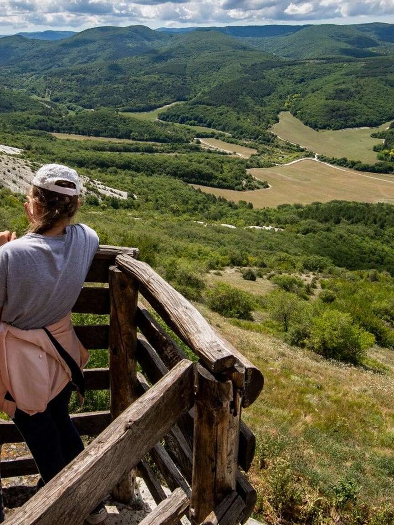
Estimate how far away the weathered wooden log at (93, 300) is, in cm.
344.9
